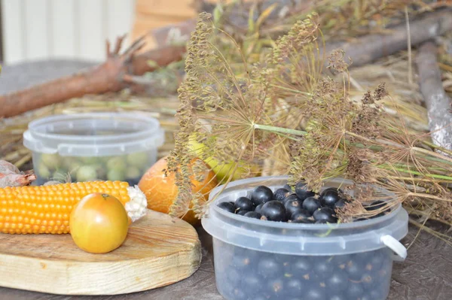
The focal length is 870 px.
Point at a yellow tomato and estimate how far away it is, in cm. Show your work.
Position in the image: (99, 223)
Endpoints: (90, 252), (107, 194)
Size in pixels = sqrt((107 - 90)**2 + (252 - 194)**2) = 60 px
Physical size ~ 3.9 cm
Distance = focal length * physical size / size in pixels = 870 * 3.9 / 60 = 56.5 cm
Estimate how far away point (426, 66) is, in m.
0.809
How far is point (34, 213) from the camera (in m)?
0.587
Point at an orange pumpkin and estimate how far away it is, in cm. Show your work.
Position in the image: (169, 189)
Endpoints: (139, 188), (216, 185)
Size in pixels = sqrt((216 - 139)**2 + (188 - 185)**2) = 77 px
Physical size ~ 5.7 cm
Distance = focal length * physical size / size in pixels = 870 * 5.7 / 77 = 64.4 cm
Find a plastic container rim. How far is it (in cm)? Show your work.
Position in the image: (297, 225)
Endpoints: (212, 203), (394, 215)
Size in pixels = sqrt((394 - 212)**2 + (215 - 203)**2) = 182 px
Physical size ~ 10.7 cm
Distance = focal length * physical size / size in pixels = 870 * 10.7 / 182 = 51.1 cm
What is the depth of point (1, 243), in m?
0.568
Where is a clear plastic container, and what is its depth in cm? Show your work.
Position in the image: (94, 146)
Endpoints: (25, 146), (162, 143)
Size in pixels = sqrt((162 - 25)**2 + (146 - 143)**2) = 137 px
Physical size ~ 11.0 cm
Distance = focal length * physical size / size in pixels = 870 * 11.0 / 137 = 69.9 cm
